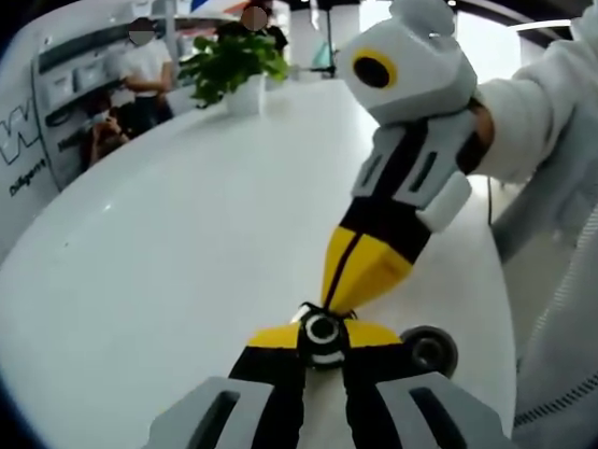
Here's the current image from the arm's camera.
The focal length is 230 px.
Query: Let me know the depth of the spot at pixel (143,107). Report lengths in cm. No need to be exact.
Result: ~127 cm
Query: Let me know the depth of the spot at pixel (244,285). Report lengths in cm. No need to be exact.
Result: ~17 cm
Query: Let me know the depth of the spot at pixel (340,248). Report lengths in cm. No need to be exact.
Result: ~13 cm
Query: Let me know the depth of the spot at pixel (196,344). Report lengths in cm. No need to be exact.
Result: ~14 cm
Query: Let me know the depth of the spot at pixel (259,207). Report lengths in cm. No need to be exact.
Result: ~25 cm
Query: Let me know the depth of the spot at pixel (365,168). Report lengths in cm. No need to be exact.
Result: ~15 cm
